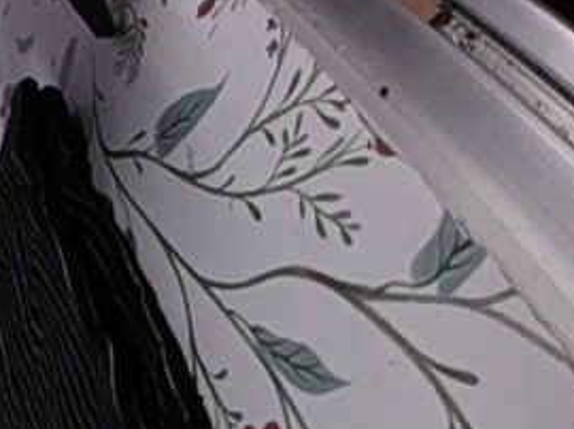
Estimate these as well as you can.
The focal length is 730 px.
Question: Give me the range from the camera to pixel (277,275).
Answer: 151 mm

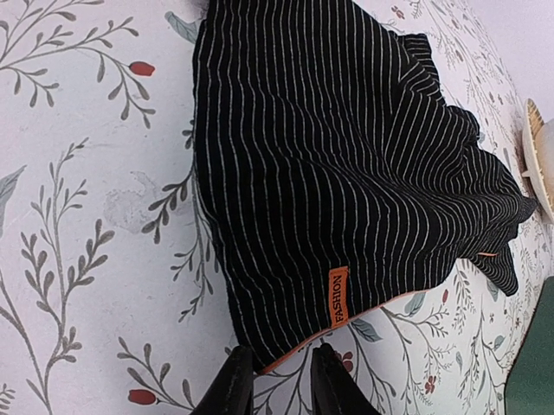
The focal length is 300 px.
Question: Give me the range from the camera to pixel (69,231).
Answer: 87 mm

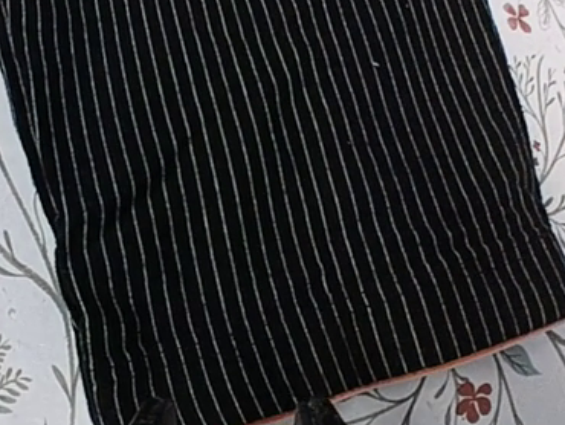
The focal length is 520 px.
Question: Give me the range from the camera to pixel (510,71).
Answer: 166 mm

